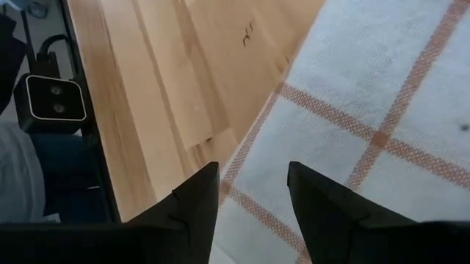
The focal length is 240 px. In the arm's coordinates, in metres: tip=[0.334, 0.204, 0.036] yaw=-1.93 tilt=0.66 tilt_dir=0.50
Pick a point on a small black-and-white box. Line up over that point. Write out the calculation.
Small black-and-white box: pixel (51, 97)
Where the gripper would land: (287, 166)
Offset right in the picture ≈ -0.197 m
Offset up in the picture ≈ 0.055 m
Picture right, in the arm's axes = (cos(yaw), sin(yaw)) = (cos(-1.93), sin(-1.93)) = (-0.352, -0.936)
Picture up, in the arm's axes = (-sin(yaw), cos(yaw)) = (0.936, -0.352)
Move = offset right × picture right + offset up × picture up = -0.197 × (-0.352, -0.936) + 0.055 × (0.936, -0.352) = (0.121, 0.165) m
Goal = tip + move = (0.334, 0.204) + (0.121, 0.165) = (0.455, 0.369) m
Distance to move = √(0.121² + 0.165²) = 0.205 m
Lined up before the move (within 0.02 m)? 0.205 ≥ 0.02, so no
